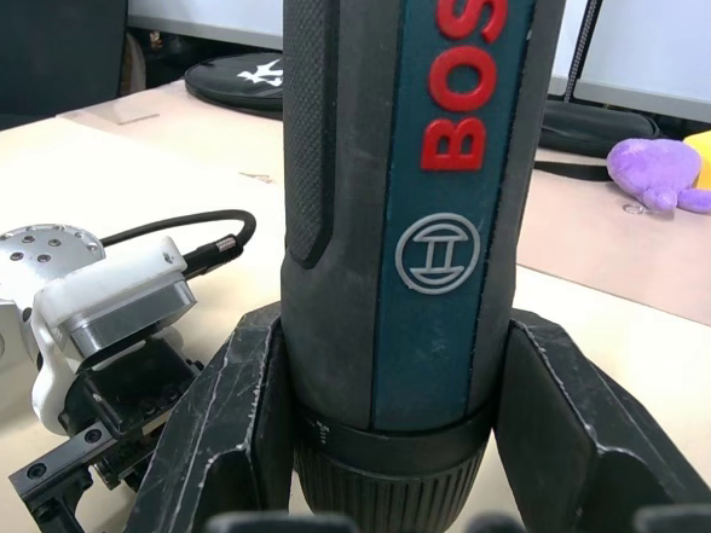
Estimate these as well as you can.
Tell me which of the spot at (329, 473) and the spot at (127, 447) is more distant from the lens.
The spot at (127, 447).
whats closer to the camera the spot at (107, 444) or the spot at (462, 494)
The spot at (462, 494).
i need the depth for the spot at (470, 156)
2.4 in.
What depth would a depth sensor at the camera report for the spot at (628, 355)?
11.1 in.
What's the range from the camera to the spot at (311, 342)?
2.8 in.
